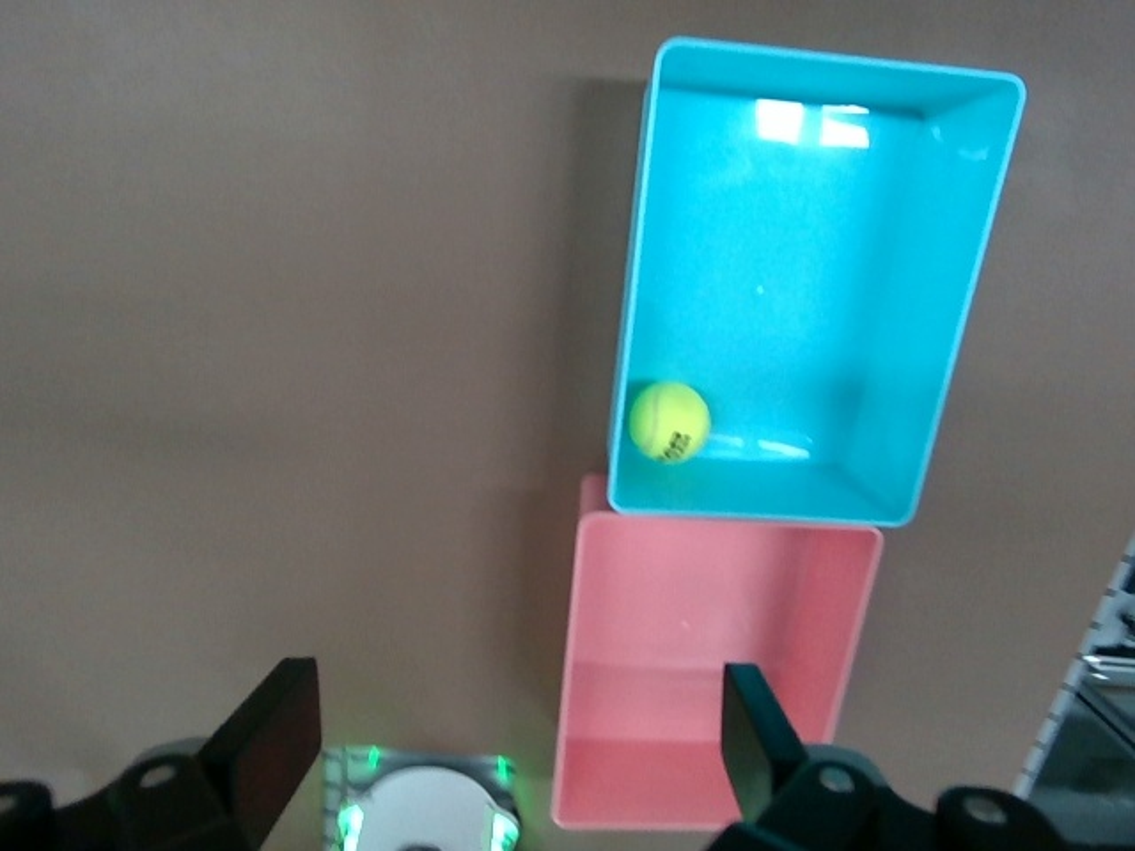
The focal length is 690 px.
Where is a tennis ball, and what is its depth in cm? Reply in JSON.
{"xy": [669, 424], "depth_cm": 54.2}
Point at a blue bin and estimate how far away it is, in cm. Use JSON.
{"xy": [816, 284], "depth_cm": 56.4}
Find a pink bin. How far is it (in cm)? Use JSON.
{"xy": [603, 621], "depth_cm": 66.0}
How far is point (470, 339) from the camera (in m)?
0.57
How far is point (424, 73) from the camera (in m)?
0.50
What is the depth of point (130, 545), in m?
0.61
